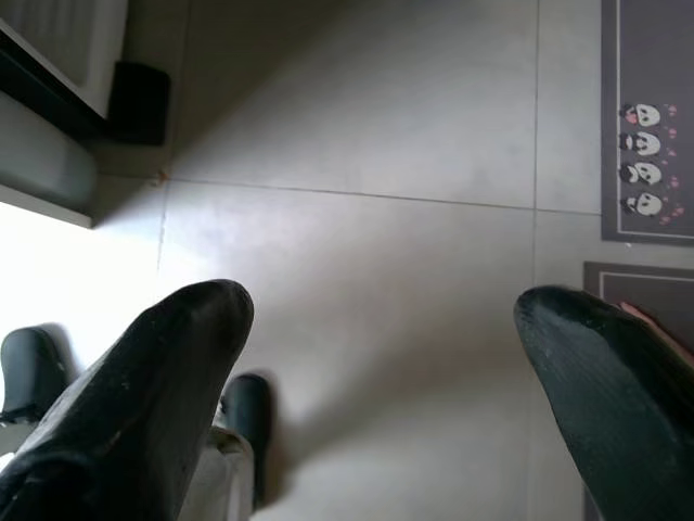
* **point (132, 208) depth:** 648 mm.
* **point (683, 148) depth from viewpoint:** 724 mm.
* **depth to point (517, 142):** 705 mm.
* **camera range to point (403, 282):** 665 mm.
